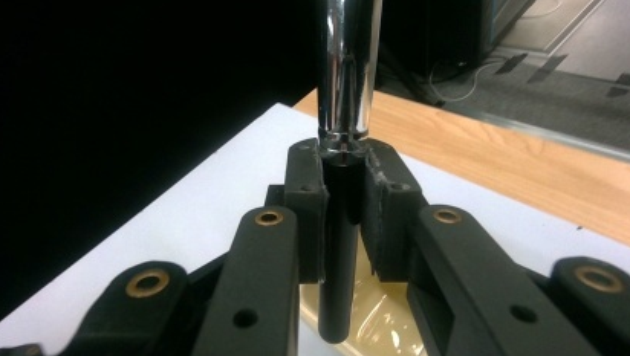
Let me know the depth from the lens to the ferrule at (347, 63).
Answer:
85 mm
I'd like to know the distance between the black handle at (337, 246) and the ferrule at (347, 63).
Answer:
53 mm
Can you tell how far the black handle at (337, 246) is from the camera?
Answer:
102 mm
